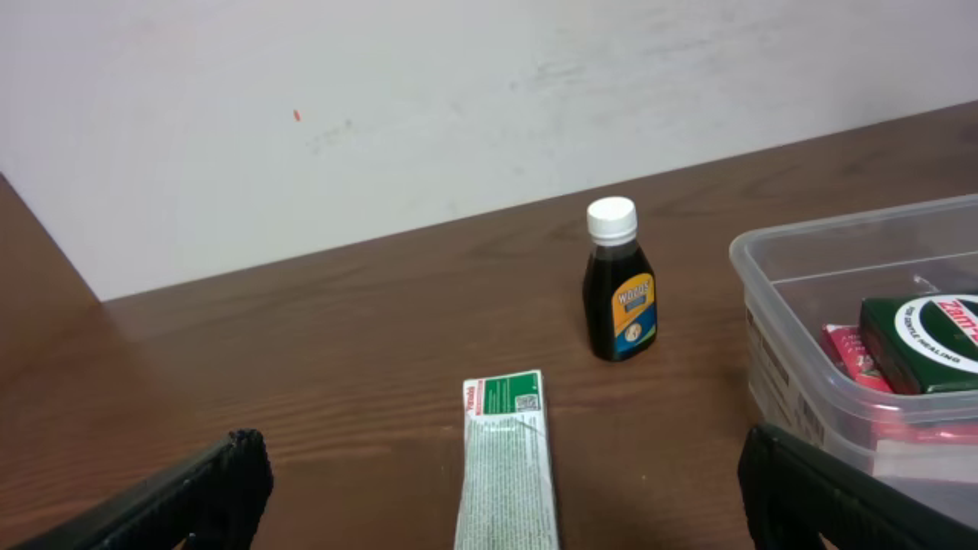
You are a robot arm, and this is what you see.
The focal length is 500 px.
The horizontal offset in the image from the tool tip to the container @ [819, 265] is 18.2 centimeters right.
To be level with the container, the gripper must still advance 17.8 centimeters.
